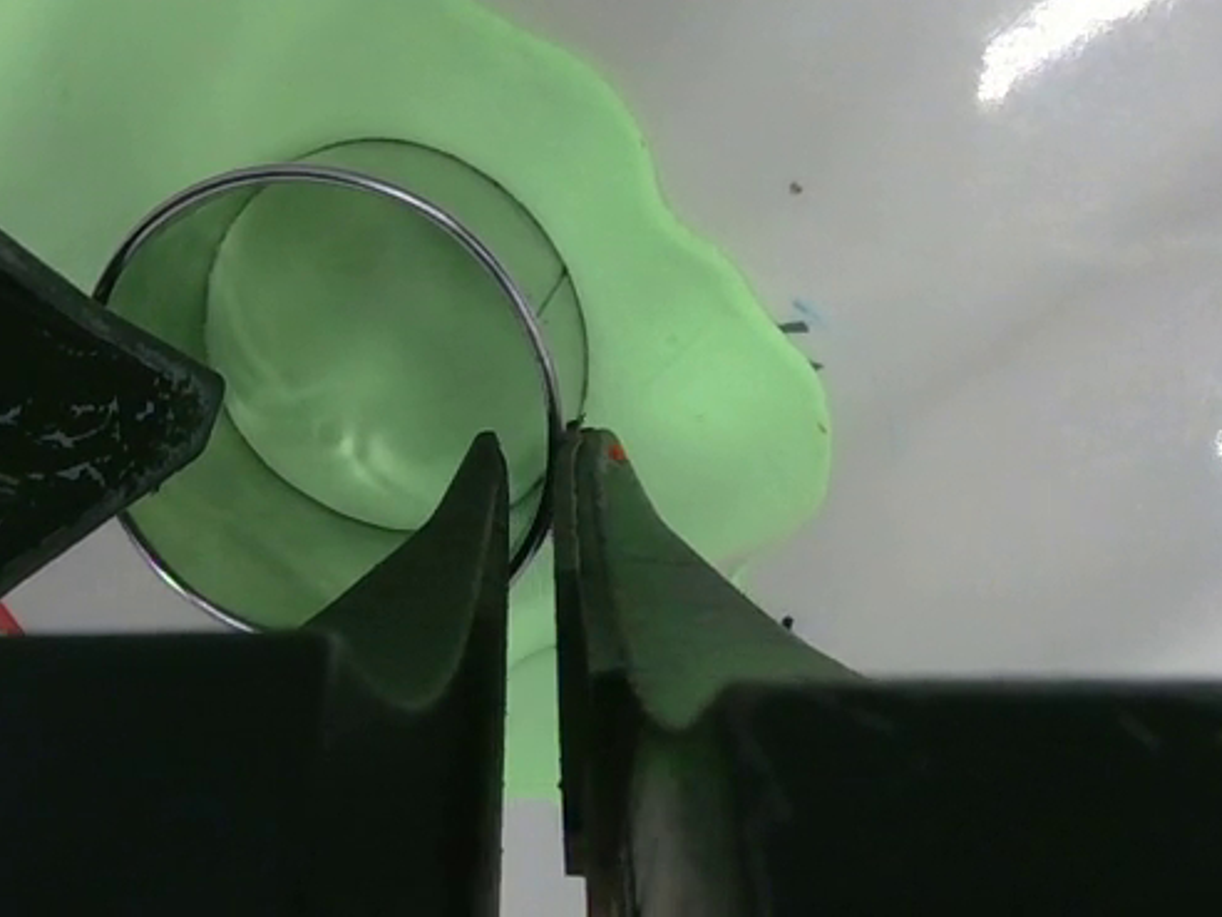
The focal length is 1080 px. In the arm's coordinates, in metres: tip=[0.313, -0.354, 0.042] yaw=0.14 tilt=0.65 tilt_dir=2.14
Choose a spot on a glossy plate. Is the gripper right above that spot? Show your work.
Glossy plate: pixel (1071, 272)
Where the gripper would land: (594, 404)
Offset right in the image ≈ 0.067 m
Offset up in the image ≈ 0.025 m
Image right, in the arm's axes = (cos(yaw), sin(yaw)) = (cos(0.14), sin(0.14)) = (0.990, 0.140)
Image up, in the arm's axes = (-sin(yaw), cos(yaw)) = (-0.140, 0.990)
Move = offset right × image right + offset up × image up = 0.067 × (0.990, 0.140) + 0.025 × (-0.140, 0.990) = (0.063, 0.034) m
Target = tip + move = (0.313, -0.354) + (0.063, 0.034) = (0.376, -0.320) m
Distance to move = √(0.063² + 0.034²) = 0.072 m
Lined up (within 0.02 m)? 0.072 ≥ 0.02, so no
